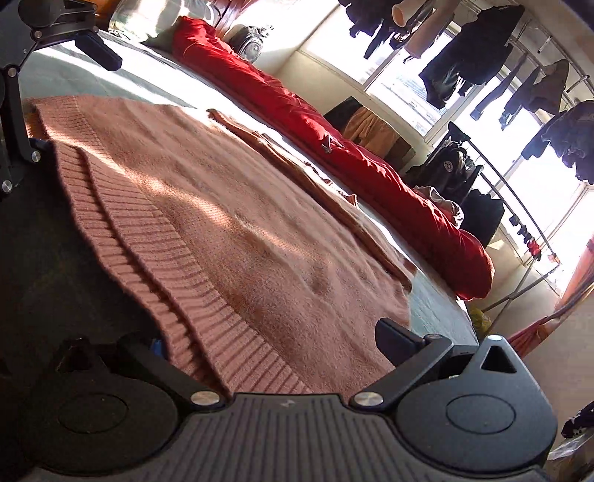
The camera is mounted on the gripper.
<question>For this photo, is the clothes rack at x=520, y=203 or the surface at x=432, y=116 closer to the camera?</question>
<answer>clothes rack at x=520, y=203</answer>
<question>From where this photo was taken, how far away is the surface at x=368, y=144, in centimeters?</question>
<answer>174</answer>
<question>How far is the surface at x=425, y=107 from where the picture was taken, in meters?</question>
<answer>2.06</answer>
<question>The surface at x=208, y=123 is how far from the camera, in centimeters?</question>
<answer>40</answer>
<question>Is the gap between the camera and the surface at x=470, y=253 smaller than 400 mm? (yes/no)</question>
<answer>No</answer>
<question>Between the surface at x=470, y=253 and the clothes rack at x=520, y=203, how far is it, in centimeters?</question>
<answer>127</answer>
